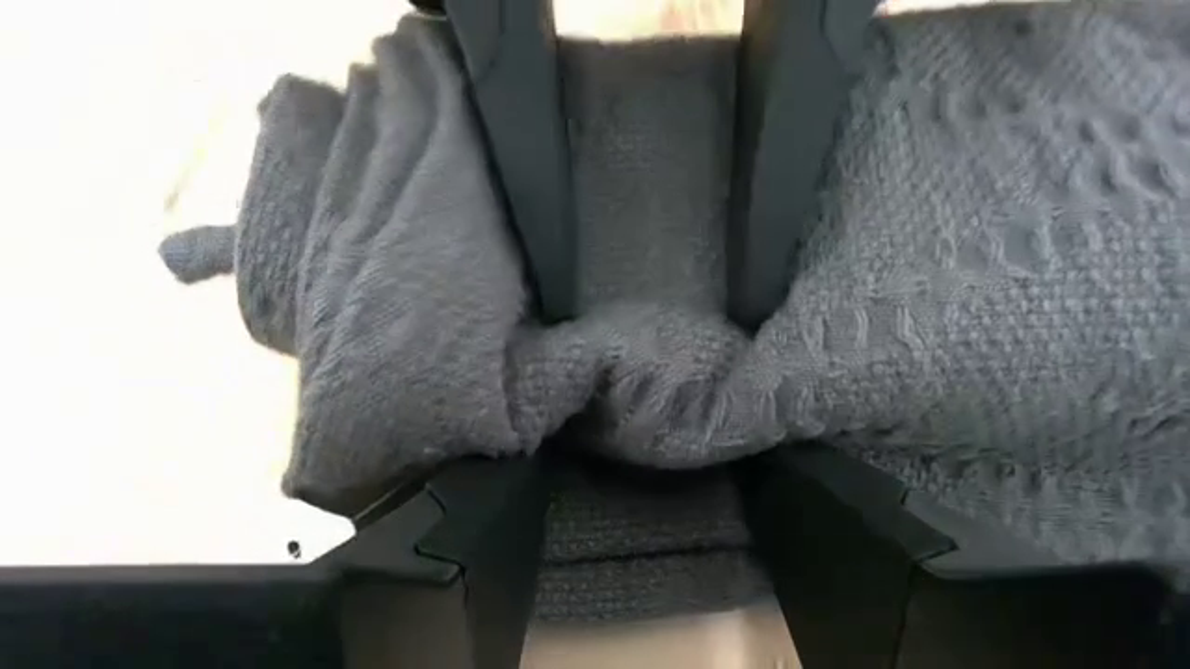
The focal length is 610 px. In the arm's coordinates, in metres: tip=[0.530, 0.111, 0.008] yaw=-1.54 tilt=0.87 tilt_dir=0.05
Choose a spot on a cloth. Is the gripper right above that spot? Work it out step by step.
Cloth: at (969, 352)
Spot straight below the gripper: (652, 440)
Error right in the image ≈ 0.041 m
Error up in the image ≈ 0.000 m
Image right, in the arm's axes = (cos(yaw), sin(yaw)) = (cos(-1.54), sin(-1.54)) = (0.031, -1.000)
Image up, in the arm's axes = (-sin(yaw), cos(yaw)) = (1.000, 0.031)
Move = error right × image right + error up × image up = 0.041 × (0.031, -1.000) + 0.000 × (1.000, 0.031) = (0.001, -0.041) m
Goal = tip + move = (0.530, 0.111) + (0.001, -0.041) = (0.531, 0.070) m
Distance to move = √(0.001² + (-0.041)²) = 0.041 m
Lined up (within 0.02 m)? 0.041 ≥ 0.02, so no
